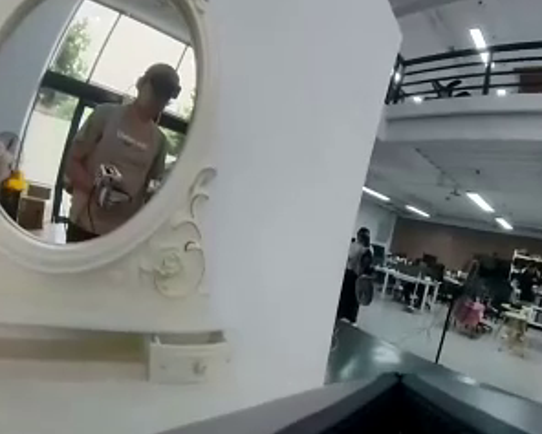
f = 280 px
Which is more close to camera, the point at (x=271, y=376) or the point at (x=511, y=86)? Use a full sentence.
Answer: Between the point at (x=271, y=376) and the point at (x=511, y=86), the one closer to the camera is the point at (x=271, y=376).
I need to know which is nearer the camera, the point at (x=493, y=156) or the point at (x=336, y=249). Use a full sentence.
Answer: When the point at (x=493, y=156) and the point at (x=336, y=249) are compared by distance to the camera, the closer is the point at (x=336, y=249).
Which sits further from the lens, the point at (x=502, y=425) or the point at (x=195, y=85)? Use a full sentence.
Answer: Ranking the point at (x=195, y=85) and the point at (x=502, y=425) by depth, the farther comes out as the point at (x=195, y=85).
Quick one: depth of the point at (x=290, y=75)? Round it. Use a full sentence.
Answer: The depth of the point at (x=290, y=75) is 79 cm.
Distance between the point at (x=511, y=86) and the point at (x=195, y=85) please
Round it. Use a full sentence.
Answer: The distance of the point at (x=511, y=86) from the point at (x=195, y=85) is about 315 cm.
distance the point at (x=271, y=376) and the point at (x=336, y=249)
Round it. Use a full sentence.
Answer: The point at (x=271, y=376) and the point at (x=336, y=249) are 50 cm apart.
